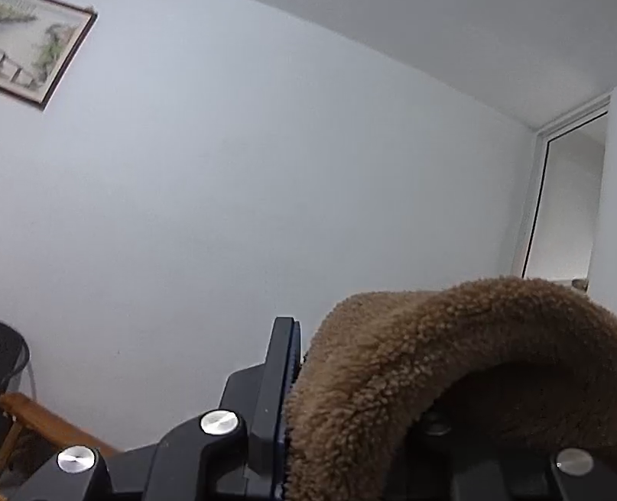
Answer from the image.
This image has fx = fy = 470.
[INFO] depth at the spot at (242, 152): 2426 millimeters.
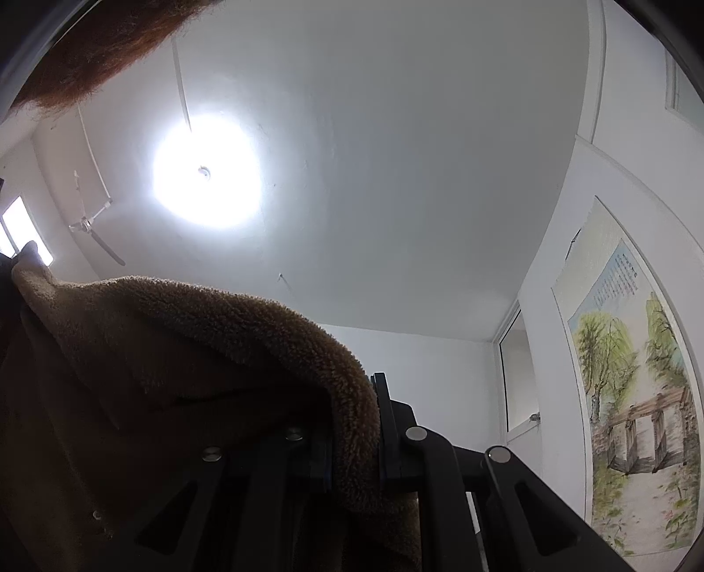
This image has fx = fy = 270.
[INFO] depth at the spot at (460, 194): 1642 millimeters.
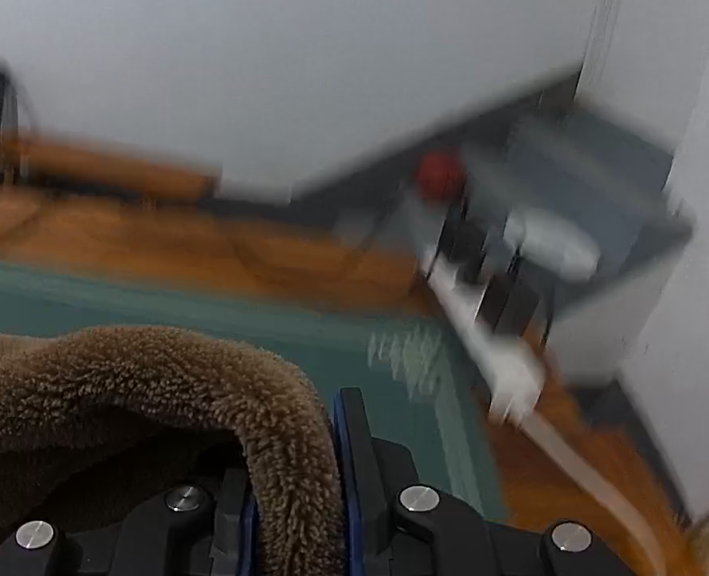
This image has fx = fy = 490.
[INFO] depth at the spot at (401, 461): 93 millimeters.
